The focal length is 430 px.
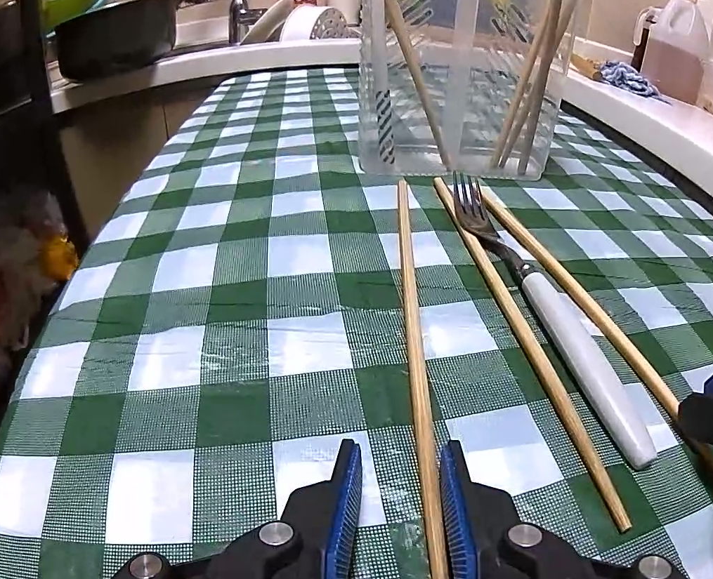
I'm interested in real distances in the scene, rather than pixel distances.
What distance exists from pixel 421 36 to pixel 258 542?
10.73 inches

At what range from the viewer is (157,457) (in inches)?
4.84

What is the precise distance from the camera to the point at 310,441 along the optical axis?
0.130m

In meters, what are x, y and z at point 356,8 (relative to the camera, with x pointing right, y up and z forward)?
(-0.021, 0.751, 0.974)

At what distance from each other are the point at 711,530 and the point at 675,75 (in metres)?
0.850

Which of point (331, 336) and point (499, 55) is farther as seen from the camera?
point (499, 55)

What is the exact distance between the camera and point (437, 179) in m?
0.276

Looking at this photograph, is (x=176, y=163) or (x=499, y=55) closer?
(x=499, y=55)

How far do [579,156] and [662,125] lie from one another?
10.9 cm

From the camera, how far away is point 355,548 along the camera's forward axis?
0.333ft

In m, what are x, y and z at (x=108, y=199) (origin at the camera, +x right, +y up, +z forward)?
(-0.474, 0.183, 0.716)

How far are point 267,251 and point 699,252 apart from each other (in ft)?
0.916

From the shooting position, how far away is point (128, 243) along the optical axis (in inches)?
8.94

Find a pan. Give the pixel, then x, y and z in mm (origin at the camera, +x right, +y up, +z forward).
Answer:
(114, 36), at (-369, 390, 492)

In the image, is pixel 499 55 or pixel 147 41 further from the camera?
pixel 147 41

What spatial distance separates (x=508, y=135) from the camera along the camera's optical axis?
0.922ft

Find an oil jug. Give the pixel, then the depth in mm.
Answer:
(680,50), 545 mm

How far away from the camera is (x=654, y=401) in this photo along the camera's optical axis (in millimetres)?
137

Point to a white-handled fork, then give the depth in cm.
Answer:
[578,373], 14.1 cm

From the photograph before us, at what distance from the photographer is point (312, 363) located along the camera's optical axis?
15.6 cm

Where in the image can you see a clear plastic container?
(466, 64)
